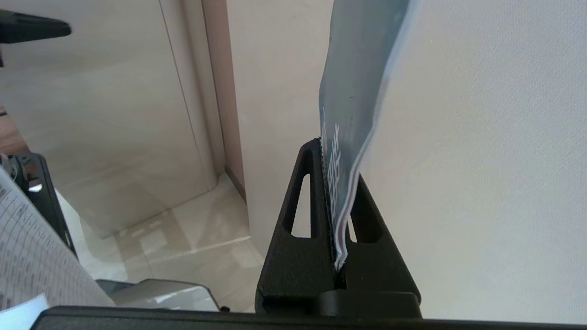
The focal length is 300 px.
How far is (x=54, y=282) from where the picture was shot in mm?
285

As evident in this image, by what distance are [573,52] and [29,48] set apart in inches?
30.66

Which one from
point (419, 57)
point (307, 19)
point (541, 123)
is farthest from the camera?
point (307, 19)

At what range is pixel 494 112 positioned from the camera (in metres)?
0.19

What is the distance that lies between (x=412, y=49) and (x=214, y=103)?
0.77 meters

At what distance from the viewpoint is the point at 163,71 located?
70.3 cm

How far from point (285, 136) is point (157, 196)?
2.417 ft

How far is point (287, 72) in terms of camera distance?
14.41 inches

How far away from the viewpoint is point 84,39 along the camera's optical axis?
0.59m

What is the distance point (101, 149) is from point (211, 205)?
0.43 meters

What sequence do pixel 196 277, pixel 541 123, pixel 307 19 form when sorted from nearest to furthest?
pixel 541 123 < pixel 307 19 < pixel 196 277

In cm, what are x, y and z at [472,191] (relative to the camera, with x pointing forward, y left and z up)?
(22.5, -13.6, -1.8)

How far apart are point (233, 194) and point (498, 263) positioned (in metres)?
0.98

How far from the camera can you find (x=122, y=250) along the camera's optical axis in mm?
1009

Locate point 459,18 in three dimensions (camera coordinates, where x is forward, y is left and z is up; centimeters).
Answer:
(18.0, -10.1, 9.2)

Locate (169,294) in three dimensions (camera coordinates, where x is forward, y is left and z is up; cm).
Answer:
(62.8, 26.8, -27.1)

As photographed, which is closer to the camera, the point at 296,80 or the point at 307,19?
the point at 307,19

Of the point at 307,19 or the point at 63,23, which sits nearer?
the point at 307,19

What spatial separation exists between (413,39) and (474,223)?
15.2cm

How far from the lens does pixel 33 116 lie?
2.079ft

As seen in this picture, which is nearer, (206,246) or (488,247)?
(488,247)

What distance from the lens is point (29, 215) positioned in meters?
0.27

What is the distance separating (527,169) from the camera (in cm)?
18.6
